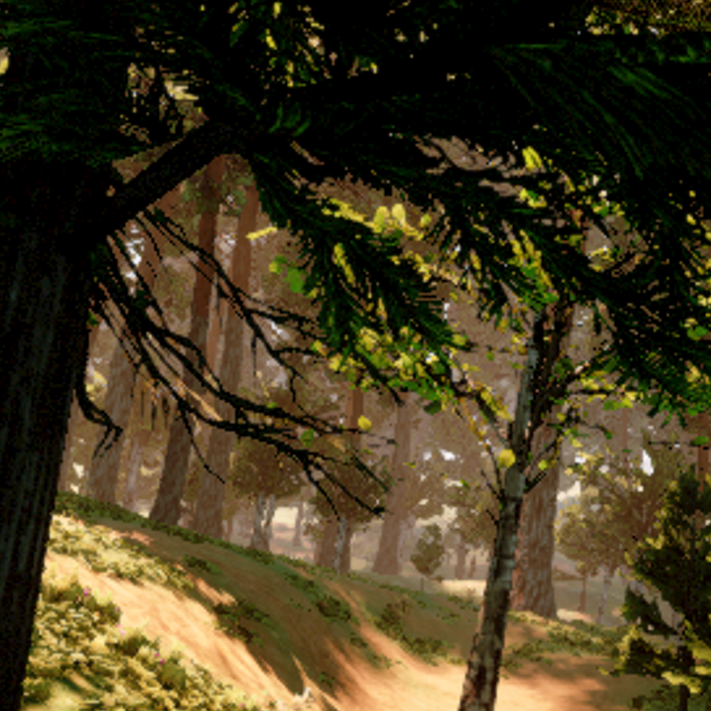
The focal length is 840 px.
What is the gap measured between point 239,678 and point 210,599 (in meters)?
2.44

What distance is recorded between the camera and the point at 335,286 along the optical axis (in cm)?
310

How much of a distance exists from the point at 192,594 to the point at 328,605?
17.4ft

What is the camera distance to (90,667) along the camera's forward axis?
842 cm

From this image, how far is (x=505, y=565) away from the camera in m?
10.9

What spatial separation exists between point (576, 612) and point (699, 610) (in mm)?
37644

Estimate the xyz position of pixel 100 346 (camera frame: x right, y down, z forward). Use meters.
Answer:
(-18.83, 0.01, 66.02)

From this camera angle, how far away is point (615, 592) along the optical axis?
61448 mm

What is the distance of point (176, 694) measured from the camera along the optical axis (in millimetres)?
9060

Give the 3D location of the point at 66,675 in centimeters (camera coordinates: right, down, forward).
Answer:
(-272, 307, 780)

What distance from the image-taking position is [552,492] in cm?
3138

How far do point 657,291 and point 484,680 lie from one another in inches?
363

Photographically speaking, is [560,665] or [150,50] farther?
[560,665]

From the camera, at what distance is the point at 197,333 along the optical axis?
24070 millimetres

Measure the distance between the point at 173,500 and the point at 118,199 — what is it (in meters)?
21.0

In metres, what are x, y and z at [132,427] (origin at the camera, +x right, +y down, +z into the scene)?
(-12.93, 4.67, 50.57)

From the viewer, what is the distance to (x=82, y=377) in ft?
13.0

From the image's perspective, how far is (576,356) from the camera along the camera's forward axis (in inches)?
2646

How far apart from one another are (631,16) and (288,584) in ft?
61.3
